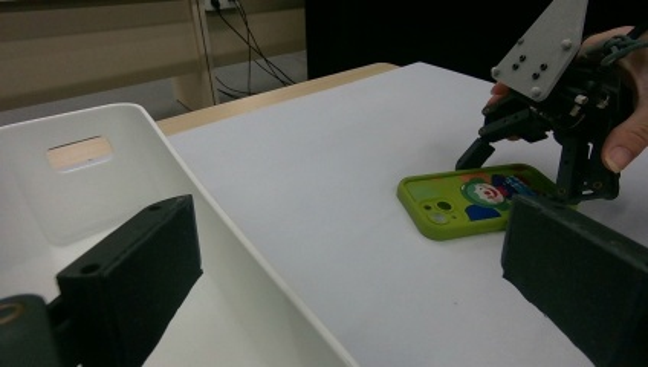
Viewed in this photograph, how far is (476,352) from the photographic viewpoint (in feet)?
0.67

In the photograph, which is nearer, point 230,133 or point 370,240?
point 370,240

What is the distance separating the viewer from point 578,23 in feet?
0.70

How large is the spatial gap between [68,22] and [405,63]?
4.385 ft

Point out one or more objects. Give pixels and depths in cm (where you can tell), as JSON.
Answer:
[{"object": "case", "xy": [473, 199], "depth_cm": 30.7}, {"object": "long white bin", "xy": [98, 161]}]

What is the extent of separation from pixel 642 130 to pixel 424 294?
7.18 inches

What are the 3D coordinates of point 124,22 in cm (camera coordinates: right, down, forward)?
(-83.0, -67.7, 137.2)

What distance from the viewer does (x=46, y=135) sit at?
232mm

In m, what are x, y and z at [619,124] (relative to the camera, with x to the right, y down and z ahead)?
(0.208, -0.042, 0.231)

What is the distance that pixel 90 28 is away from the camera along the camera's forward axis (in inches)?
51.96

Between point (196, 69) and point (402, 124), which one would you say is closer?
point (402, 124)

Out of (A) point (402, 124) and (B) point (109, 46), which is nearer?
(A) point (402, 124)

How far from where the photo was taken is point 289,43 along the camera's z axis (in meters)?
1.87

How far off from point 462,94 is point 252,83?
1.83m

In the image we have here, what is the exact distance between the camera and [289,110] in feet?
1.60

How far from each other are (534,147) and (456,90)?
0.19 m

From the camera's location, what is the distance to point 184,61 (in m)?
1.60

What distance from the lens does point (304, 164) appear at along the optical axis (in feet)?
1.24
